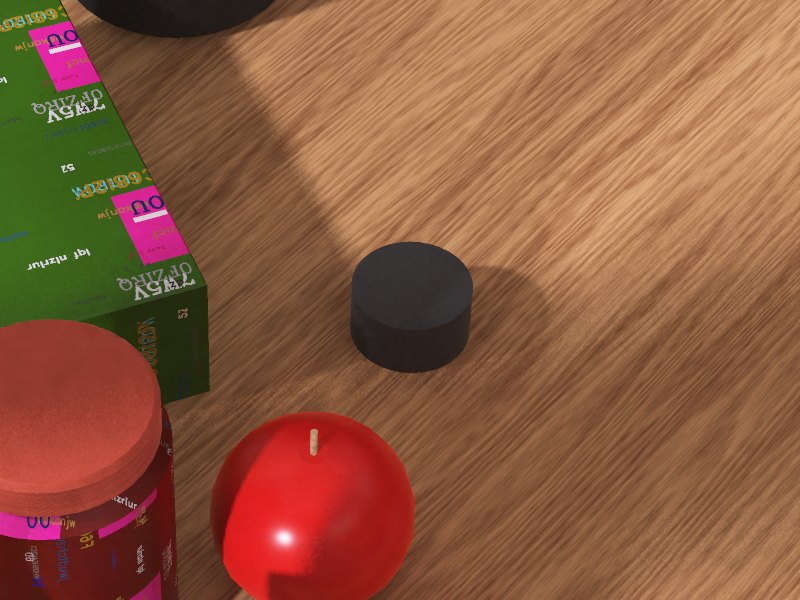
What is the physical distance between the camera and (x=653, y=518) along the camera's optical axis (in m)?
0.957

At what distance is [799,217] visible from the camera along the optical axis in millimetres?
1061

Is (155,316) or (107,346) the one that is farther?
(155,316)

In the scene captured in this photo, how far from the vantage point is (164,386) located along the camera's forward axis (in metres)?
0.977

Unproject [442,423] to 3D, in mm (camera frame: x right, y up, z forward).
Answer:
(15, -44, 983)

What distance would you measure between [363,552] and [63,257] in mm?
157

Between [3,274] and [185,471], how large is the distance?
93 millimetres

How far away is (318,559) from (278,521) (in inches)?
0.69

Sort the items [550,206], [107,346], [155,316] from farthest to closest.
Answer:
[550,206]
[155,316]
[107,346]

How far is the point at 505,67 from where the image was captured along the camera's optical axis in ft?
3.653

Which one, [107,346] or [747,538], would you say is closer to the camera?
[107,346]

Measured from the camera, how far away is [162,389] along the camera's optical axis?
977mm

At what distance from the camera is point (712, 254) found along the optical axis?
3.430ft

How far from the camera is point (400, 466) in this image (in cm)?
90.7

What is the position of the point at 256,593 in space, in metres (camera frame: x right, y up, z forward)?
(-0.047, -0.096, 0.899)

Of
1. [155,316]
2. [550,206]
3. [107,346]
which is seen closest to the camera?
[107,346]

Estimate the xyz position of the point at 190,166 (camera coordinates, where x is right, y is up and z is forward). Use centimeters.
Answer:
(-8.1, 5.2, 106.8)

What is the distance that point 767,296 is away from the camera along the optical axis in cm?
103.1

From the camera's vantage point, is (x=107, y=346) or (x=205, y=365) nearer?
(x=107, y=346)

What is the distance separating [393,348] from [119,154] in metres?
0.120

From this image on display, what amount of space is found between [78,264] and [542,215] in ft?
0.645

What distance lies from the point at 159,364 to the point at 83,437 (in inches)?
6.07

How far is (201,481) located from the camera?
37.83 inches
